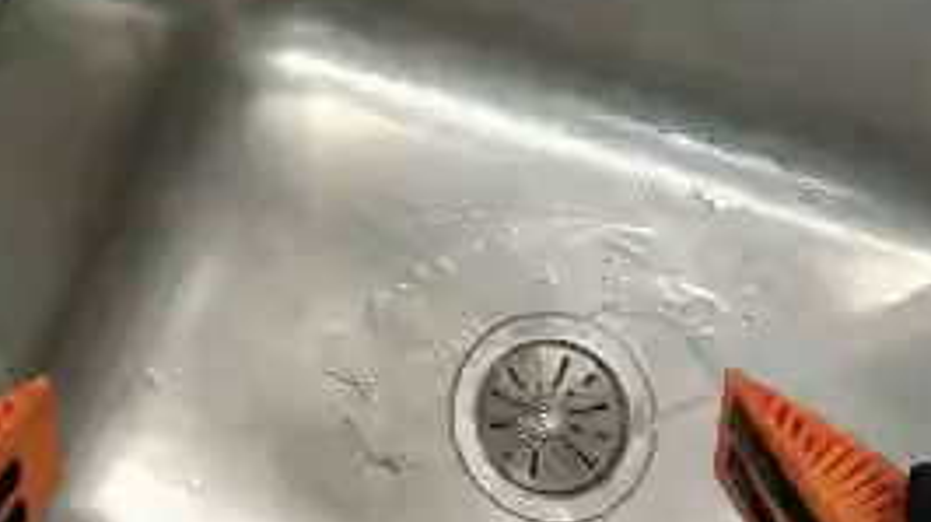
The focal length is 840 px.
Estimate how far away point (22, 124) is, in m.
0.317
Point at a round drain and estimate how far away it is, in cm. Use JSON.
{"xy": [547, 401], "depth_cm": 47.0}
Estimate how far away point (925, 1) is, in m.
0.355
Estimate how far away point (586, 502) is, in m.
0.456
